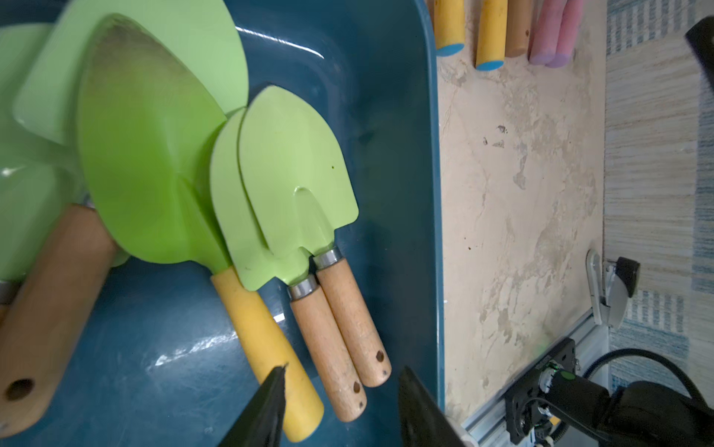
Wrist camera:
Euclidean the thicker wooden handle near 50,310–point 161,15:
12 cm
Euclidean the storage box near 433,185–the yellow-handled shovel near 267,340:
12 cm
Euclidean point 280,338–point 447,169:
20 cm
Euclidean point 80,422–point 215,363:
6 cm
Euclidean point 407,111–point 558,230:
37 cm
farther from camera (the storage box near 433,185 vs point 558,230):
point 558,230
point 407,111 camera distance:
15 cm
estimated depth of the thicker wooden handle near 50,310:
10 cm
